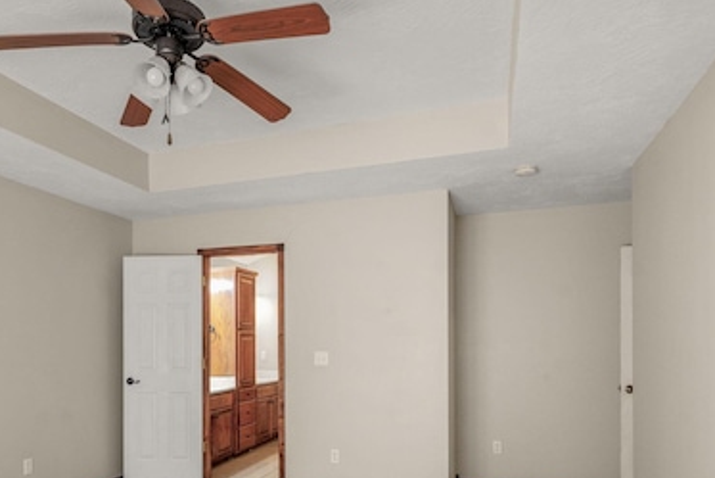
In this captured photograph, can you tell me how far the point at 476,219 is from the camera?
203 inches

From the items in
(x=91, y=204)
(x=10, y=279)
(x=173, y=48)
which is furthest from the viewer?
(x=91, y=204)

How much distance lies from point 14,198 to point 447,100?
3043mm

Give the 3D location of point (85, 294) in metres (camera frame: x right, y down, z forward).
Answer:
(-2.29, 0.47, 4.41)

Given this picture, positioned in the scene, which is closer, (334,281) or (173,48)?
(173,48)

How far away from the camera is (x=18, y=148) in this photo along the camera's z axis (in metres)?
3.12

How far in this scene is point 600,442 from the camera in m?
4.64

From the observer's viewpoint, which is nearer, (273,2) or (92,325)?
(273,2)

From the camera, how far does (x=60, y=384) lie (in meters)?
4.06

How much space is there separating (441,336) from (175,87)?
2685 millimetres

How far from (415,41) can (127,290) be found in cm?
336

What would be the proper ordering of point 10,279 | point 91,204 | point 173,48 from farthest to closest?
point 91,204, point 10,279, point 173,48

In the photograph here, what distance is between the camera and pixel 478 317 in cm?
504

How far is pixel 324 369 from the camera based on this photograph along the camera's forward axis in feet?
14.4

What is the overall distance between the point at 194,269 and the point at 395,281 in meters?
1.78

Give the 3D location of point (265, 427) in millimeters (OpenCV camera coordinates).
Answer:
(-1103, 2234, 6341)

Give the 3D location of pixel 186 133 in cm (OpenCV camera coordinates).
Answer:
(-117, -71, 375)

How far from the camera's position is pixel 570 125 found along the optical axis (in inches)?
122

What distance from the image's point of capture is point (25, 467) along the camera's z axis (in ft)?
12.0

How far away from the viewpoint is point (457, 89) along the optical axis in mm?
3258

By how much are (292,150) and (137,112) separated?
136 cm

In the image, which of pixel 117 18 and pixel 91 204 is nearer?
pixel 117 18

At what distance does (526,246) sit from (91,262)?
12.2 feet
